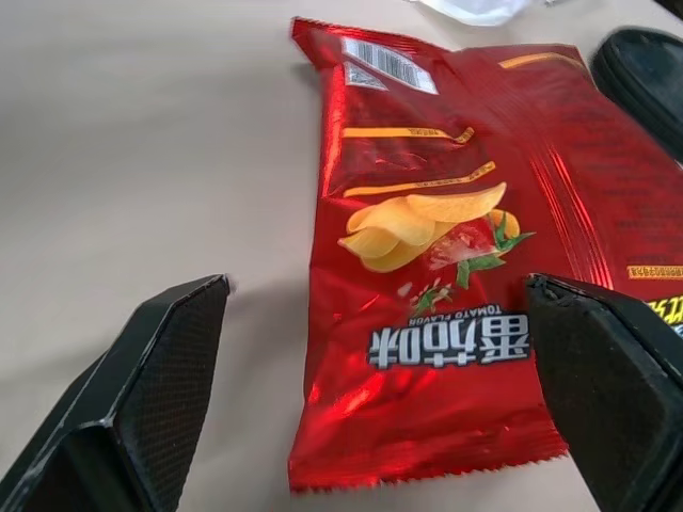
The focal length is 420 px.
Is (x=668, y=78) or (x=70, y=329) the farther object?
(x=668, y=78)

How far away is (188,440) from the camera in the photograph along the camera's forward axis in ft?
0.245

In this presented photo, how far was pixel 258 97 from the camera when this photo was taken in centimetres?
18.3

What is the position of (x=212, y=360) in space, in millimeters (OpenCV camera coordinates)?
(-26, 22, 89)

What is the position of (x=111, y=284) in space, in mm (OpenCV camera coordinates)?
(-63, 8, 117)

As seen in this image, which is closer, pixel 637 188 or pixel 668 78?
pixel 637 188

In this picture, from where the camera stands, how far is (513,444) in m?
0.098

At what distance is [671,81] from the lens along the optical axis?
11.13 inches

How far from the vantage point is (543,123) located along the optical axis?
0.146 m

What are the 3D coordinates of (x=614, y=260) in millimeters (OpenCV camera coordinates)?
(76, 2, 114)

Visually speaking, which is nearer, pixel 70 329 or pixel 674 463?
pixel 674 463

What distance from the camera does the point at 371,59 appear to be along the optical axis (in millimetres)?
169

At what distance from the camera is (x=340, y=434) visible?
0.095m

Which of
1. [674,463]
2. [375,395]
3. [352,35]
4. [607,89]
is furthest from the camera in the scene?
[607,89]

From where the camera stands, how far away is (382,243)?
0.375 feet

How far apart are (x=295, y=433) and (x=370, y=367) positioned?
0.082 feet

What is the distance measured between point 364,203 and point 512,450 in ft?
0.242

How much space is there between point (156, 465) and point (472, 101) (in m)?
0.153

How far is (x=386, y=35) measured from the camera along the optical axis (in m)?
0.192

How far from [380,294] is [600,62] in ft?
0.963

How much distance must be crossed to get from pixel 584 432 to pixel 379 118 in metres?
0.109

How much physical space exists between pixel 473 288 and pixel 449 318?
1.0 centimetres

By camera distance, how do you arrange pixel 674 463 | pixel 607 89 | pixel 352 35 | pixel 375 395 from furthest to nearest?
pixel 607 89 → pixel 352 35 → pixel 375 395 → pixel 674 463
